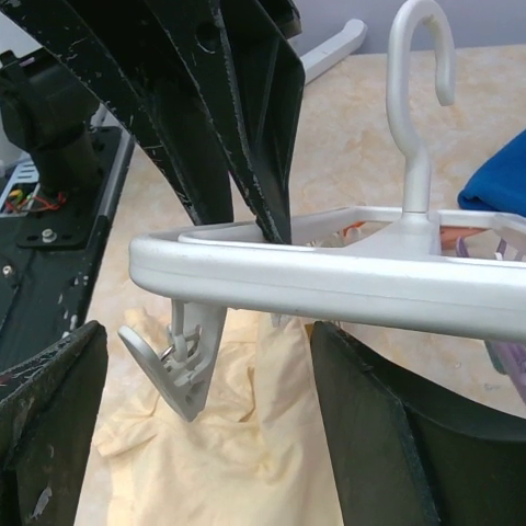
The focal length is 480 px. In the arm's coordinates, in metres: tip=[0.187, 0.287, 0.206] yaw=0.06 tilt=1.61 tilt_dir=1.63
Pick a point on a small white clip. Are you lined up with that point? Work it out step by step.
Small white clip: pixel (178, 369)
Where the gripper would land, going straight down: (236, 509)
Error right in the picture: about -0.010 m
Error up in the picture: about -0.012 m (measured parallel to the ground, though from here the point appears above the landing spot)
Picture right, in the arm's axes = (cos(yaw), sin(yaw)) = (cos(0.06), sin(0.06)) = (0.998, 0.060)
Picture up, in the arm's axes = (-sin(yaw), cos(yaw)) = (-0.060, 0.998)
Move = error right * picture right + error up * picture up = -0.010 * (0.998, 0.060) + (-0.012) * (-0.060, 0.998) = (-0.009, -0.013) m
New position = tip + move = (0.187, 0.287) + (-0.009, -0.013) = (0.178, 0.274) m
Distance to move = sqrt((-0.009)^2 + (-0.013)^2) = 0.016 m
Lined up (within 0.02 m)? 0.016 < 0.02, so yes
